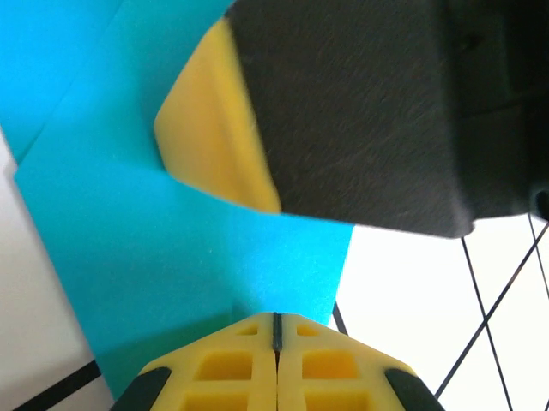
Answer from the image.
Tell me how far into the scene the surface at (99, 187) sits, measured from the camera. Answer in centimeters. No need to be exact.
8 cm.

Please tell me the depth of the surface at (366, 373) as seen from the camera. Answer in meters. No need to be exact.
0.06 m.

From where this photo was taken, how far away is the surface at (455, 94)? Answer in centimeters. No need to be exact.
5 cm.

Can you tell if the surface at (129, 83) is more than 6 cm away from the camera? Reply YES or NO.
YES.

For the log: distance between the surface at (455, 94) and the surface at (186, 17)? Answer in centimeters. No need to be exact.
8 cm.

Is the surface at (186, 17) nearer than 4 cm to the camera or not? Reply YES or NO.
NO.

